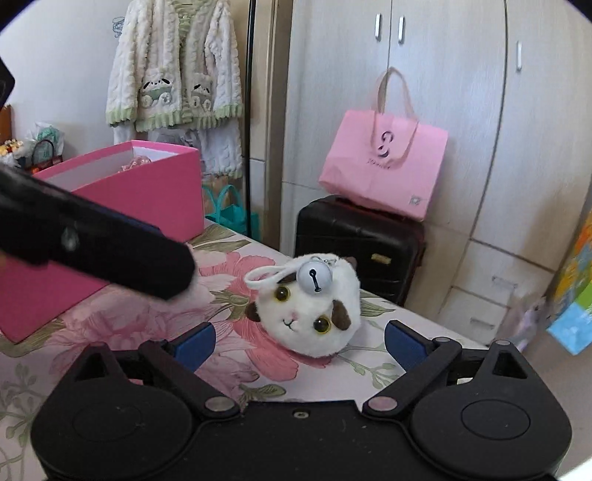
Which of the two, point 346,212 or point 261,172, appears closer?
point 346,212

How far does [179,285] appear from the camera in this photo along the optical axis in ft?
0.257

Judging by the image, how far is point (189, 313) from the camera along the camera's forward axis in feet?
0.737

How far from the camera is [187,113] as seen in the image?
0.861m

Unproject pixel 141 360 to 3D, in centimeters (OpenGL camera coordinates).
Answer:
(-5.3, -3.2, -7.7)

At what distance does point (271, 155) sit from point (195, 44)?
1.972ft

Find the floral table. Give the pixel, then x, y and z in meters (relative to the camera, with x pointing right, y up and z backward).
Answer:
[122, 326], at (-0.155, -0.055, -0.200)

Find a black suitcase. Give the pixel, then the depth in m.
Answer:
(355, 244), 0.707 m

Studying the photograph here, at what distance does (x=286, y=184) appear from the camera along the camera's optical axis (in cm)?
101.3

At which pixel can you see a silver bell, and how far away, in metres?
(314, 275), 0.156 metres

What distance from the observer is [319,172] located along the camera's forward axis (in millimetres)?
916

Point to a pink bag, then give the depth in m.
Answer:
(384, 170), 0.668 m

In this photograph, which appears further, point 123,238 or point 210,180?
point 210,180

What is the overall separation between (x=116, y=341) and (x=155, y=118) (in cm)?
91.4

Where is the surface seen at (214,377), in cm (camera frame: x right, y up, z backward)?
(-6.0, -8.0, -17.6)

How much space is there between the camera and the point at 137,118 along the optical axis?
76.0cm

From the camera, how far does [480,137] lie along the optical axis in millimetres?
587

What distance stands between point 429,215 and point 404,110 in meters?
0.328

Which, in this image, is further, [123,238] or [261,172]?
[261,172]

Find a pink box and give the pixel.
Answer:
(147, 192)

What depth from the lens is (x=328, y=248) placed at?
76.0 centimetres

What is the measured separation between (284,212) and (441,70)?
771 mm
